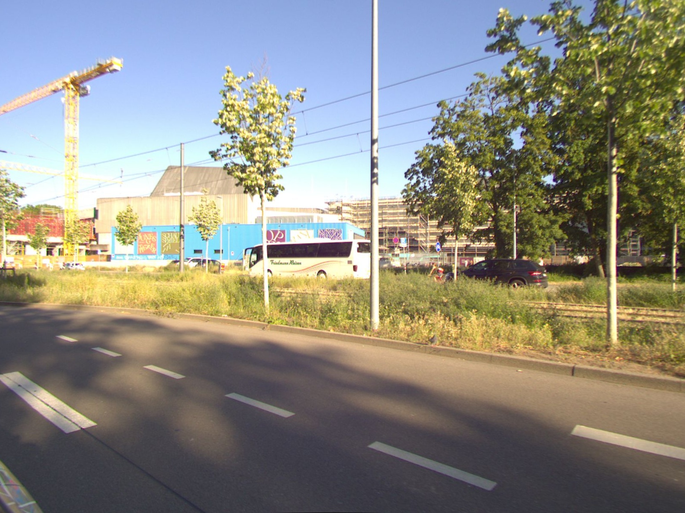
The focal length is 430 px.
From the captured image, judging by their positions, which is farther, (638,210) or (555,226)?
(638,210)

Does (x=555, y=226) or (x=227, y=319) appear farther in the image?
(x=555, y=226)

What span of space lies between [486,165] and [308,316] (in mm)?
23136

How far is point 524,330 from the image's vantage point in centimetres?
721

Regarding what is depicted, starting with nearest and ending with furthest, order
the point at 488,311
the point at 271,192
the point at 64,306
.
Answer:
the point at 488,311 < the point at 271,192 < the point at 64,306

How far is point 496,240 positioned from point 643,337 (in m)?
24.8

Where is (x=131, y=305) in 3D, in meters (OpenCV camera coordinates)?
(-6.52, 1.49, 13.05)

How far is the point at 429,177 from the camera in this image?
34.7 metres

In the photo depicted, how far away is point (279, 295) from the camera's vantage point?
1211cm

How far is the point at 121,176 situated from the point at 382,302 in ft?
82.4

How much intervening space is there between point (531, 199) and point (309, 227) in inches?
2078

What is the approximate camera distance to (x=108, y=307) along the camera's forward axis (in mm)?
12942

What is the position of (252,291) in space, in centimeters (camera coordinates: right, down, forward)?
(-258, 99, 1216)

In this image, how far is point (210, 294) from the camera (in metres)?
11.4

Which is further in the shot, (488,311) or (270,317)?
(270,317)

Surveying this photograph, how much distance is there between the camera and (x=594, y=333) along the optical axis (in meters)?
6.95

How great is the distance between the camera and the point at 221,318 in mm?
9760

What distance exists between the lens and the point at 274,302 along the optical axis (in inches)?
391

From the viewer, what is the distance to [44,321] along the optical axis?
1066cm

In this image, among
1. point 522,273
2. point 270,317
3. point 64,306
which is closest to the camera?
point 270,317

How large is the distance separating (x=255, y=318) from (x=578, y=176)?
24.8 metres

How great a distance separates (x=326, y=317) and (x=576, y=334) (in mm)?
4719

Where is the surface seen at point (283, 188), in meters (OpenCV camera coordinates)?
(-1.45, -1.62, 10.46)
